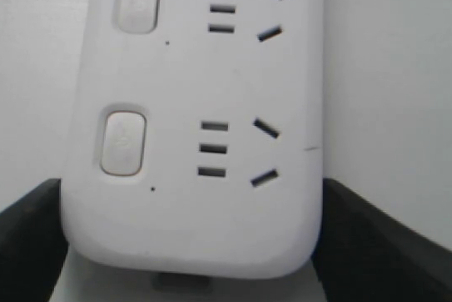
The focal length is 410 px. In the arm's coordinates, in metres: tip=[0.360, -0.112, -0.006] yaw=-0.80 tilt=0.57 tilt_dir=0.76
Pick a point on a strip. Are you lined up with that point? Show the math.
Strip: at (190, 84)
Going straight down, the gripper lands at: (194, 225)
Gap right in the picture ≈ -0.001 m
Gap up in the picture ≈ 0.037 m
Picture right, in the arm's axes = (cos(yaw), sin(yaw)) = (cos(-0.80), sin(-0.80)) = (0.697, -0.717)
Picture up, in the arm's axes = (-sin(yaw), cos(yaw)) = (0.717, 0.697)
Move = gap right * picture right + gap up * picture up = -0.001 * (0.697, -0.717) + 0.037 * (0.717, 0.697) = (0.026, 0.027) m
Target = tip + move = (0.360, -0.112) + (0.026, 0.027) = (0.386, -0.085) m
Distance to move = sqrt(0.026^2 + 0.027^2) = 0.037 m
Lined up (within 0.02 m)? 0.037 >= 0.02, so no
